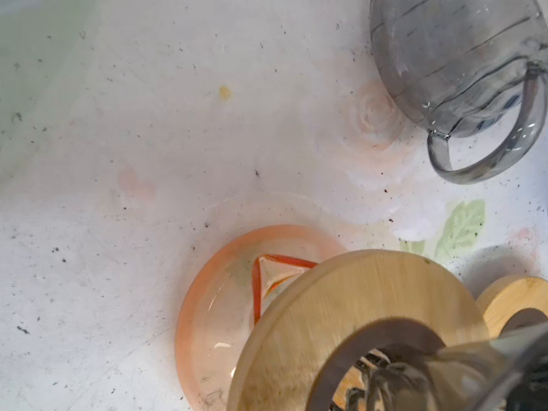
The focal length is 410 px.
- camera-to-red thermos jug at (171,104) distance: Not in this picture.
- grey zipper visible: False.
- real distance the grey jug at (472,17) to pixel (318,402): 6.3 inches.
